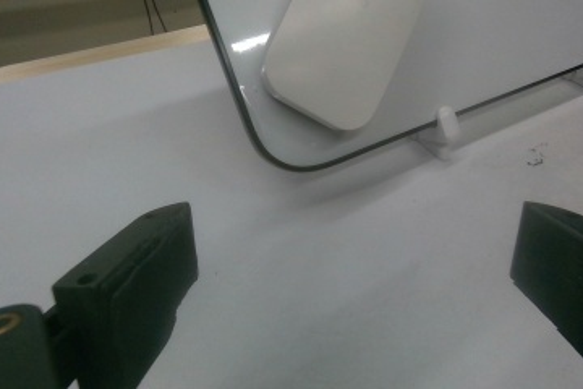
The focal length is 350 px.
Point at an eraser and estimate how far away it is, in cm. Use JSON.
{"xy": [339, 65], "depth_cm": 17.6}
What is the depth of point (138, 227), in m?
0.080
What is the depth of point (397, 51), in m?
0.184
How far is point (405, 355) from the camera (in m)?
0.157
